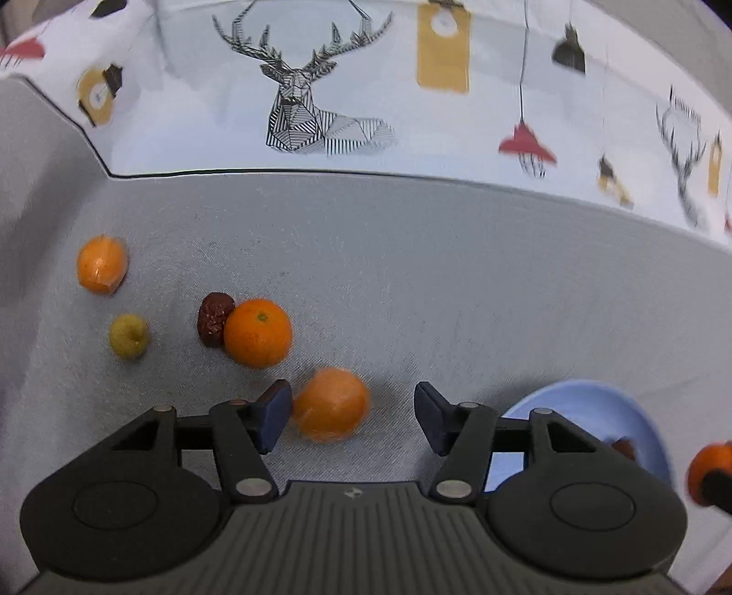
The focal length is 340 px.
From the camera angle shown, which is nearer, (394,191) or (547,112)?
(394,191)

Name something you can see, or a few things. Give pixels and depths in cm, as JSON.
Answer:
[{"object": "small wrapped orange fruit", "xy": [101, 269], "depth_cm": 17.6}, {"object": "round orange", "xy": [257, 333], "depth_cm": 16.7}, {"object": "blurred mandarin", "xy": [330, 403], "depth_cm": 14.5}, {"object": "dark red date", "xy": [213, 319], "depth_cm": 17.9}, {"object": "yellow-green fruit", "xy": [129, 335], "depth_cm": 16.4}, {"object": "pale blue plate", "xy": [594, 397], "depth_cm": 17.4}]

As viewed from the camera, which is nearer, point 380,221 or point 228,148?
point 380,221

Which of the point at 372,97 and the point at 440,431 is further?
the point at 372,97

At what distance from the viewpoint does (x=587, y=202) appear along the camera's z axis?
0.990 feet

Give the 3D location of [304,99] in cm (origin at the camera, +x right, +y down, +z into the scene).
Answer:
(-5.3, -20.7, 29.5)

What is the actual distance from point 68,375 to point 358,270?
0.698ft

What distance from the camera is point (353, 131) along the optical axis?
295 millimetres

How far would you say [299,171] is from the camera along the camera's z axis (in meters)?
0.268

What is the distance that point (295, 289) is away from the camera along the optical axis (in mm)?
213

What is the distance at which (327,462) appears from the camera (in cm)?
16.4

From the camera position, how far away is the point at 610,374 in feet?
0.672

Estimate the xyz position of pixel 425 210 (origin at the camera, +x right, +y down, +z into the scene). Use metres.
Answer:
(0.055, -0.076, 0.261)

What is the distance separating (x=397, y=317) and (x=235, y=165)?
0.627 feet

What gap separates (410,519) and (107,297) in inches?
9.28

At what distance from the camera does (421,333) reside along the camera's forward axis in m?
0.208

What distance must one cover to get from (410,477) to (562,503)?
5.02 inches

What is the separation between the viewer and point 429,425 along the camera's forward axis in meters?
0.112
